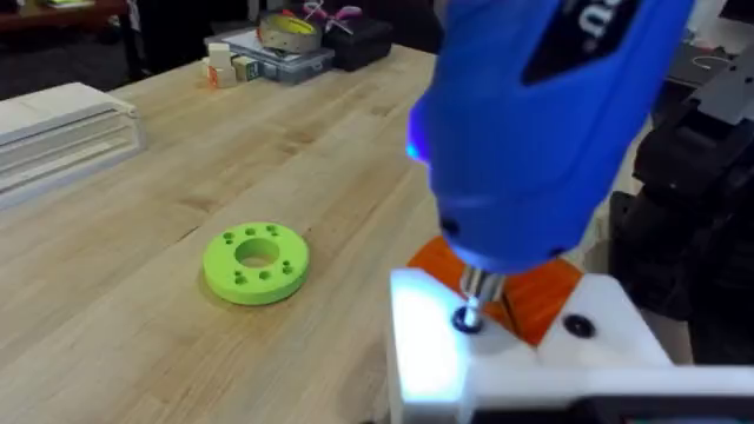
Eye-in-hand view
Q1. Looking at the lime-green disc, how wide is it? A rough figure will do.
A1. 9 cm

